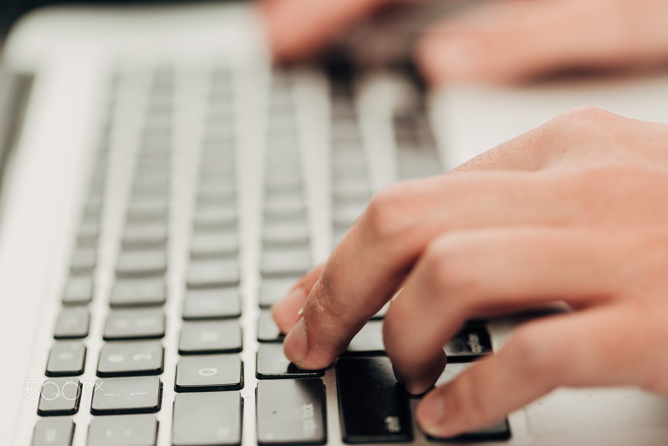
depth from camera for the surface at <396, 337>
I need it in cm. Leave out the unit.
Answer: 16.2
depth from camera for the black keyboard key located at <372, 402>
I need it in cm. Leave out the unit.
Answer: 17.2
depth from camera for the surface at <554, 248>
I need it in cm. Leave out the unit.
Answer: 15.5
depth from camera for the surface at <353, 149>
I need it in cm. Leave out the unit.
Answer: 24.8
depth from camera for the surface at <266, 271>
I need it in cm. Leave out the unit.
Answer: 20.6
